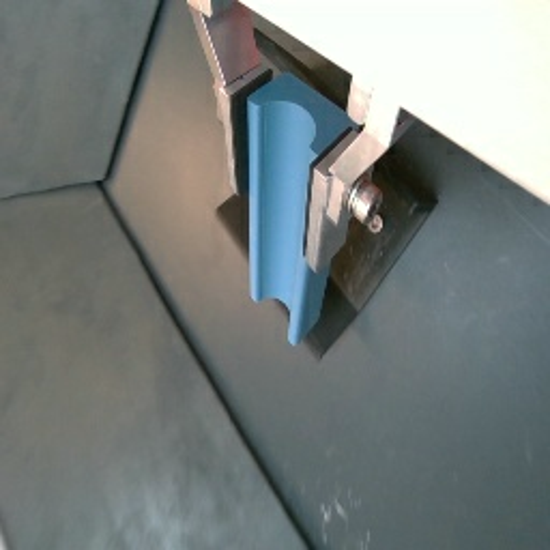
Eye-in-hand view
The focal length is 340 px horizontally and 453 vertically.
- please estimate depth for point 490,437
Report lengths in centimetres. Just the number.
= 21.2
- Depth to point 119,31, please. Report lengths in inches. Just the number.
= 12.9
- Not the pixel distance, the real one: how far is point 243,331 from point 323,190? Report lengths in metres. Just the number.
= 0.220
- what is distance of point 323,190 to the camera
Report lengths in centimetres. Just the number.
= 10.5
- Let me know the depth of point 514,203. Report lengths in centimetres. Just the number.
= 19.3
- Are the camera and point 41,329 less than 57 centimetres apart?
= yep
